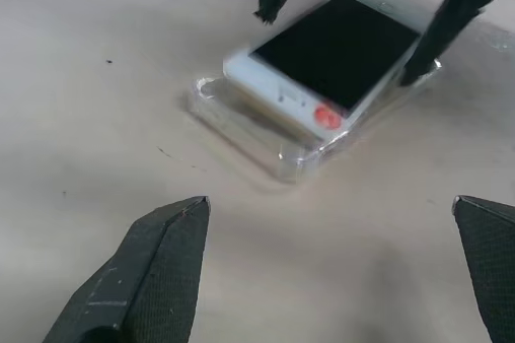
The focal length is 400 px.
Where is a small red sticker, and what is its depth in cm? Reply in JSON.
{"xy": [328, 119], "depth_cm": 14.6}
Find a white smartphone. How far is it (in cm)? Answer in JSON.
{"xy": [317, 75], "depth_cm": 15.9}
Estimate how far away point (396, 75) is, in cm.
17.6
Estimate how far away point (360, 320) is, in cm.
10.9
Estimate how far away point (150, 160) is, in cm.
13.4
